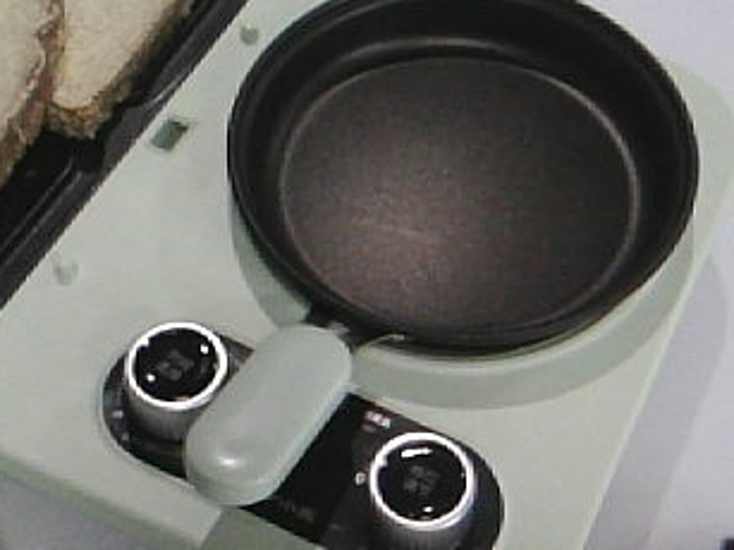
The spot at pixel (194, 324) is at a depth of 36.7 centimeters.
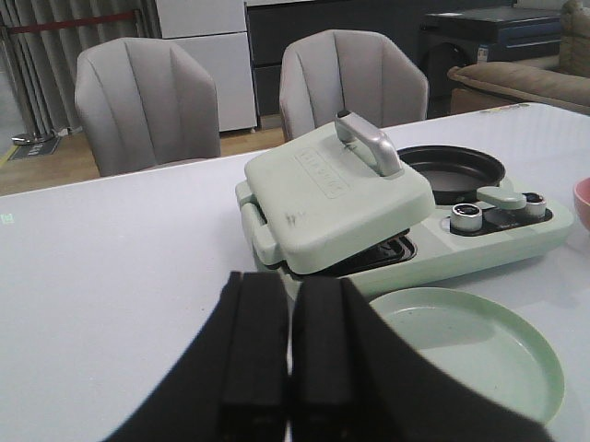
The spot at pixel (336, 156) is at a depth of 54.8 centimeters.
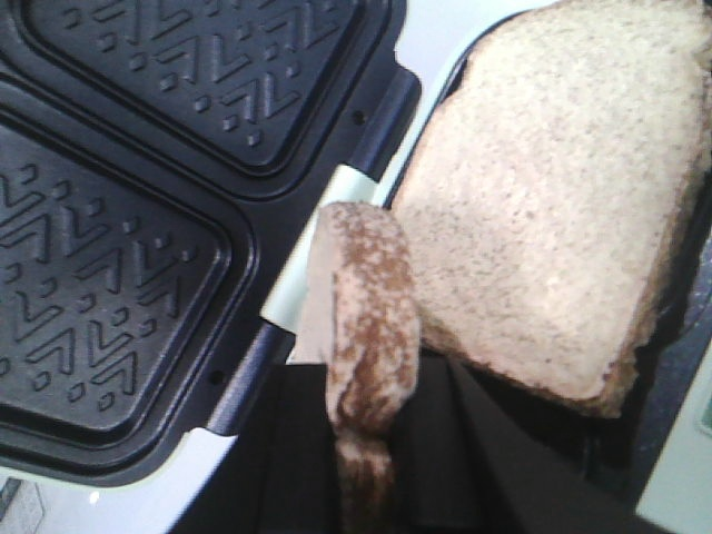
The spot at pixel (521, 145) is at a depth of 18.1 centimeters.
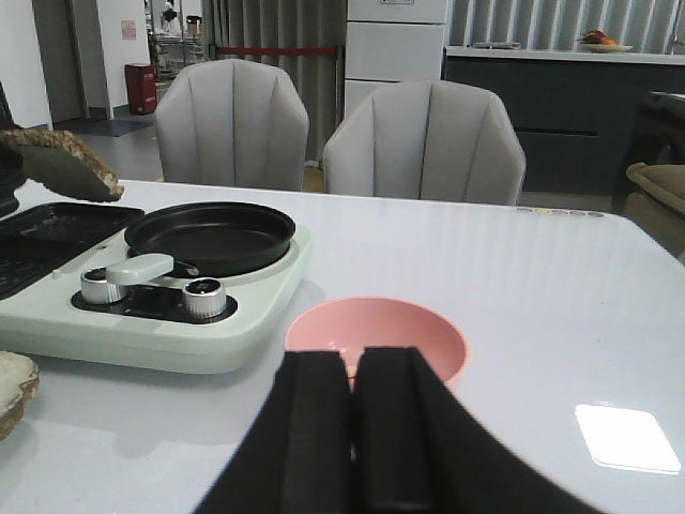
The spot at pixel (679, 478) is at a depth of 34.8 centimeters.
